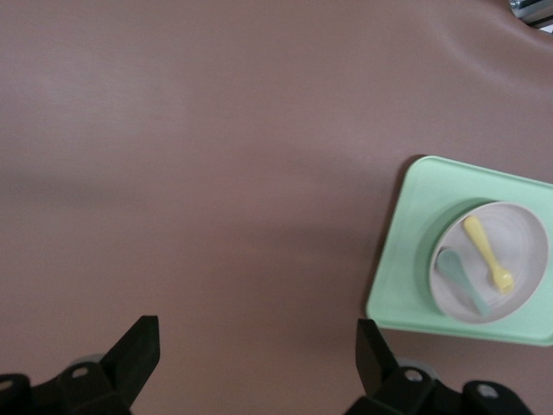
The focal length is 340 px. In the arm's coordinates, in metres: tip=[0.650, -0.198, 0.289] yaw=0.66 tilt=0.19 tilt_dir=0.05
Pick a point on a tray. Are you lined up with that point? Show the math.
Tray: pixel (442, 189)
Where the gripper would land: (236, 216)
Offset right in the picture: about 0.298 m
Offset up in the picture: about 0.024 m
Picture right, in the arm's axes = (cos(yaw), sin(yaw)) = (cos(0.66), sin(0.66)) = (0.790, 0.613)
Picture up, in the arm's axes = (-sin(yaw), cos(yaw)) = (-0.613, 0.790)
Move = offset right * picture right + offset up * picture up = 0.298 * (0.790, 0.613) + 0.024 * (-0.613, 0.790) = (0.221, 0.202) m
Target = tip + move = (0.650, -0.198) + (0.221, 0.202) = (0.871, 0.004) m
Length of the move = sqrt(0.221^2 + 0.202^2) = 0.299 m
Lined up (within 0.02 m)? 0.299 >= 0.02, so no
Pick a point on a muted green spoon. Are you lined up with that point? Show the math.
Muted green spoon: pixel (448, 261)
Where the gripper would land: (236, 216)
Offset right in the picture: about 0.314 m
Offset up in the picture: about -0.085 m
Picture right, in the arm's axes = (cos(yaw), sin(yaw)) = (cos(0.66), sin(0.66)) = (0.790, 0.613)
Picture up, in the arm's axes = (-sin(yaw), cos(yaw)) = (-0.613, 0.790)
Move = offset right * picture right + offset up * picture up = 0.314 * (0.790, 0.613) + (-0.085) * (-0.613, 0.790) = (0.300, 0.125) m
Target = tip + move = (0.650, -0.198) + (0.300, 0.125) = (0.950, -0.073) m
Length of the move = sqrt(0.300^2 + 0.125^2) = 0.325 m
Lined up (within 0.02 m)? 0.325 >= 0.02, so no
